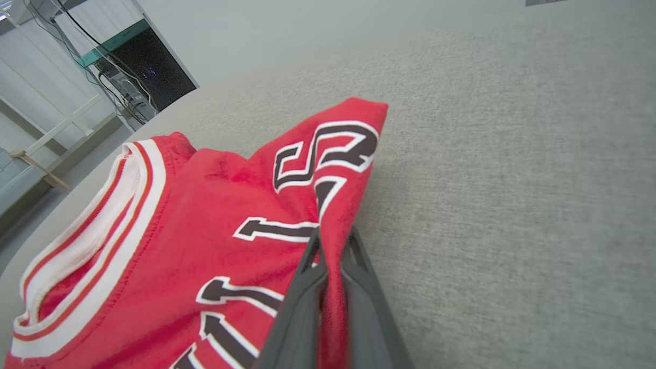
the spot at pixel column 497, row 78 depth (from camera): 17cm
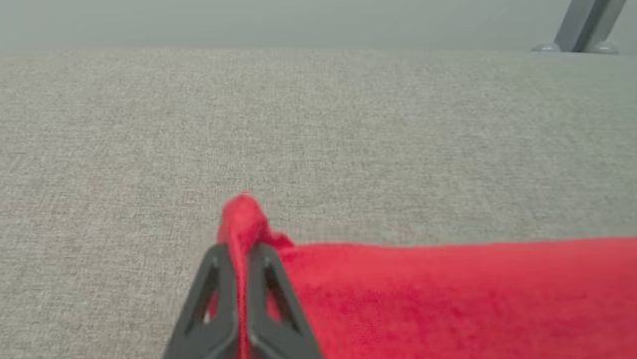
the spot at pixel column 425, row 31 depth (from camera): 59cm
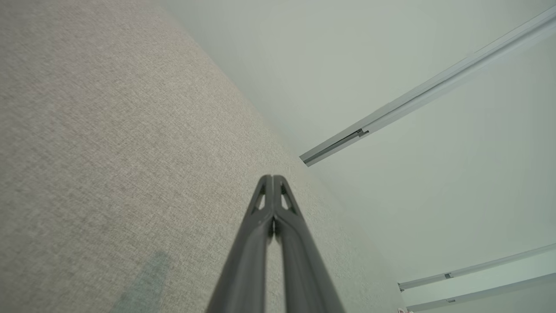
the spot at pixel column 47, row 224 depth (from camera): 10cm
